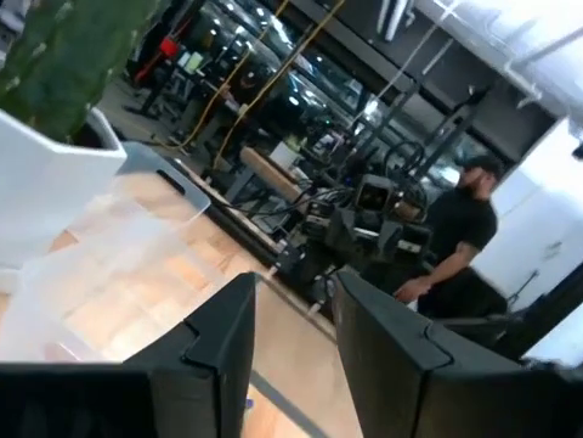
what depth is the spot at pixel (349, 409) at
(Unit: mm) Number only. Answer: 539
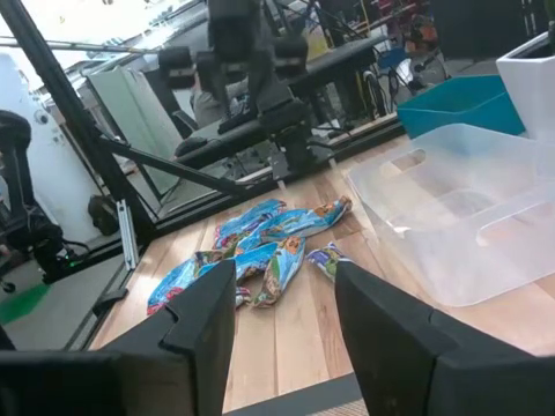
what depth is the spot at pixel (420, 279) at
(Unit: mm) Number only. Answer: 338
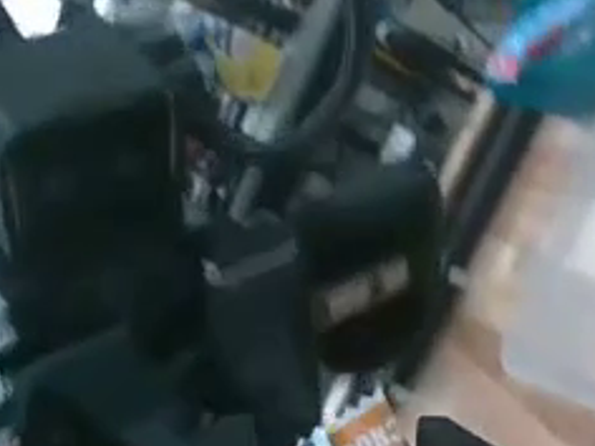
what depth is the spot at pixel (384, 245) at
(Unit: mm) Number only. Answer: 245
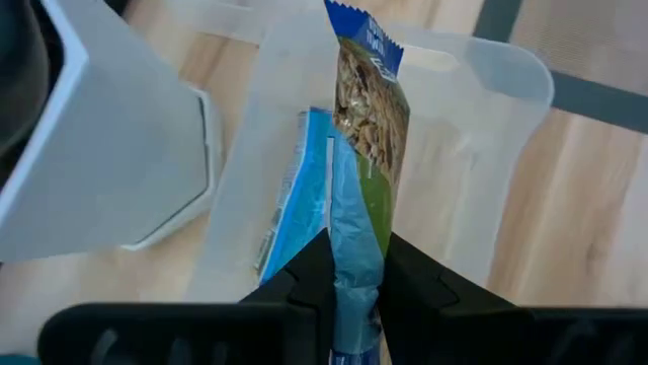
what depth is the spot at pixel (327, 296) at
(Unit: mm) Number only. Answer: 65
